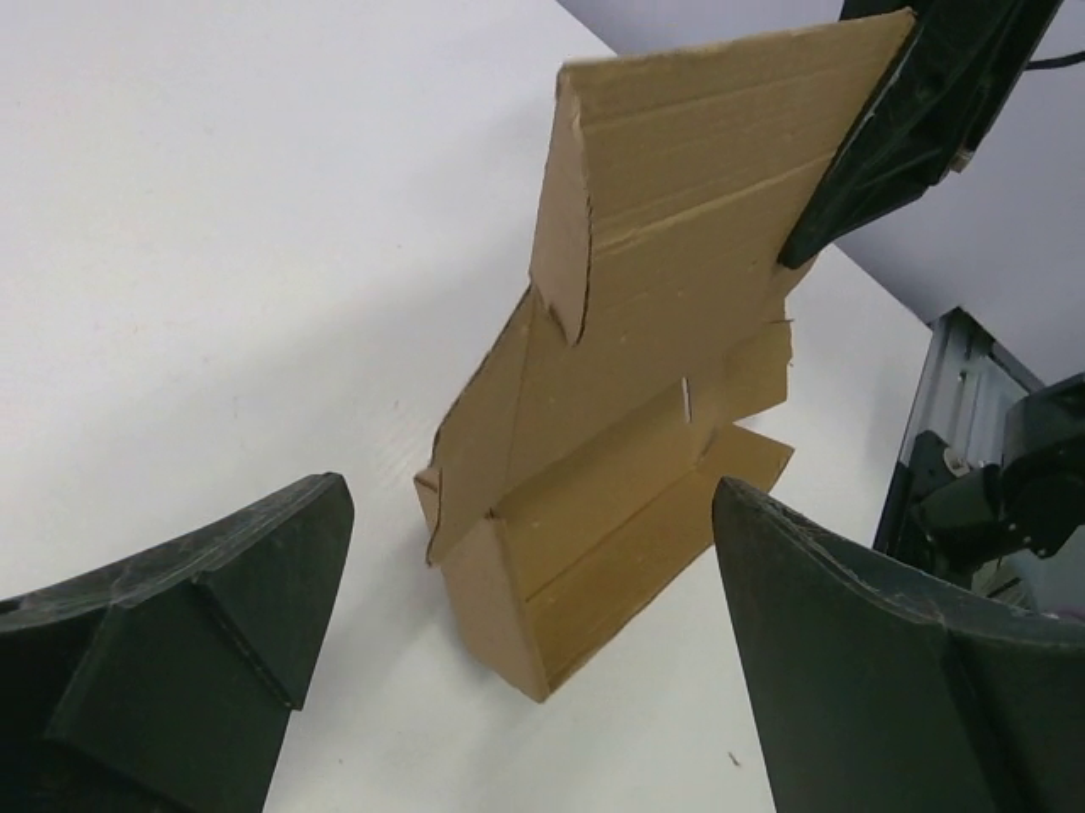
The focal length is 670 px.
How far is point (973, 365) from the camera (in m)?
0.676
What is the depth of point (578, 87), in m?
0.132
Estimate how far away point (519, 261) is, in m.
0.462
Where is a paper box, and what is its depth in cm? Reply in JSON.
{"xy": [690, 309], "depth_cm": 24.5}
